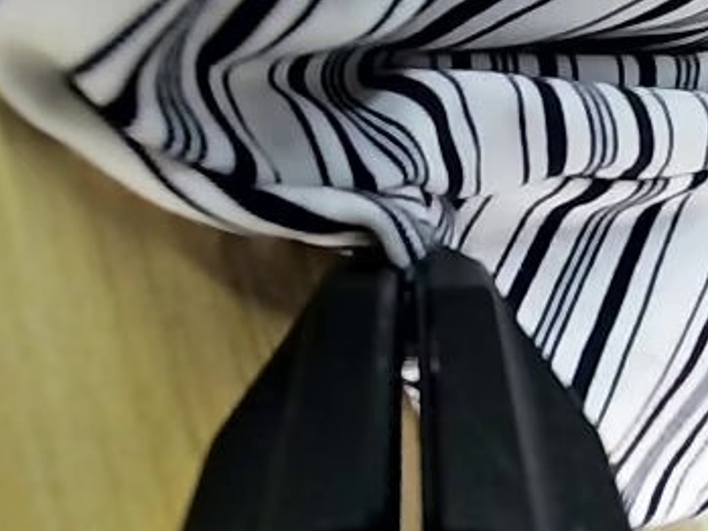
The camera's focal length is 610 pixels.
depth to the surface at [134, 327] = 0.092 m
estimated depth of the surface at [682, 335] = 0.149 m
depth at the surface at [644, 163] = 0.126 m
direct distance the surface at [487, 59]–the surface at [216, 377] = 0.078 m
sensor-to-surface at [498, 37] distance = 0.116 m
